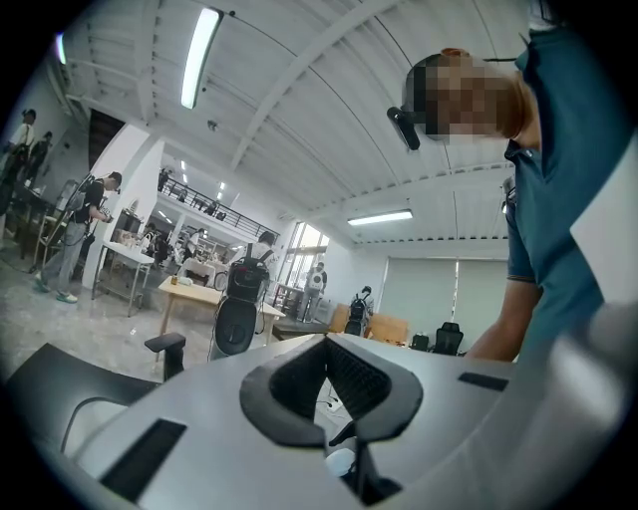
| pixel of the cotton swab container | Cotton swab container not visible |
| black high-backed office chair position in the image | column 236, row 322 |
